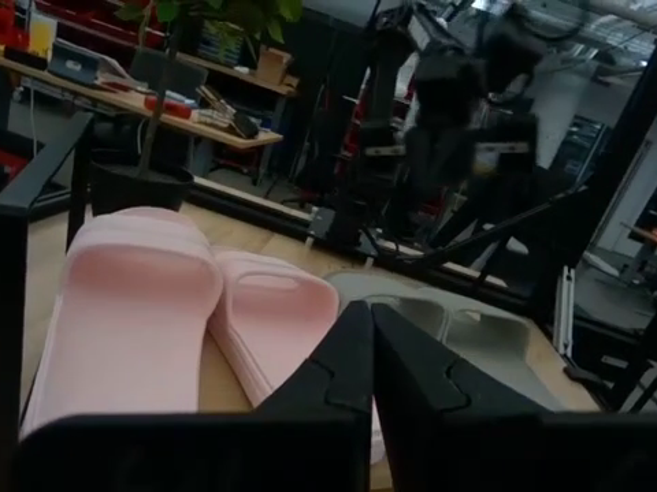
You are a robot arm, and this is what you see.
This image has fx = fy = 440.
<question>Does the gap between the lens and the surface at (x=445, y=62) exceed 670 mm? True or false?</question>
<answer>False</answer>
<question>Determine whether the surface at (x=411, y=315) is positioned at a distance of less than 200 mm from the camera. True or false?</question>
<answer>False</answer>
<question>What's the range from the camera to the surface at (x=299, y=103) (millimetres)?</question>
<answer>The camera is 5101 mm from the surface at (x=299, y=103).</answer>
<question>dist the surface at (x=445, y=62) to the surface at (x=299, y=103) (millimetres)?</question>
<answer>Looks like 4899 mm.</answer>
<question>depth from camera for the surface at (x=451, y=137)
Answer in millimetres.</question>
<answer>Around 451 mm.</answer>
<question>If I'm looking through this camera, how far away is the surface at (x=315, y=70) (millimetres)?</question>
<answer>I'd estimate 5020 mm.</answer>
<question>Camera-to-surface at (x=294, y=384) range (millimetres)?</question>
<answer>About 66 mm from the camera.</answer>
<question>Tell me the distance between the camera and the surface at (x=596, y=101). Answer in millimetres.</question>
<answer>It's 4580 mm away.</answer>
